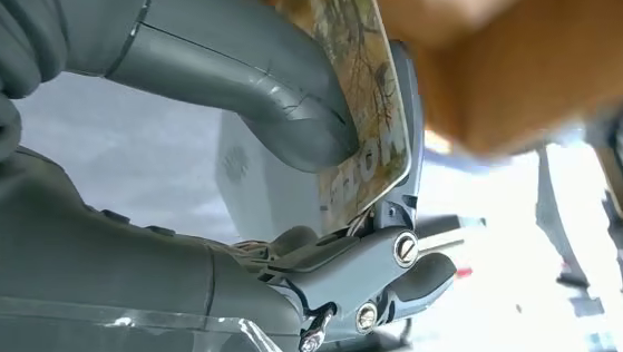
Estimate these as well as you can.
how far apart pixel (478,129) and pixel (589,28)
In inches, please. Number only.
2.7
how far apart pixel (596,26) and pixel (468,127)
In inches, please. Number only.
2.9
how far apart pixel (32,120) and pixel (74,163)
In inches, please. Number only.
18.6
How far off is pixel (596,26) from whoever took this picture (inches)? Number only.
7.6
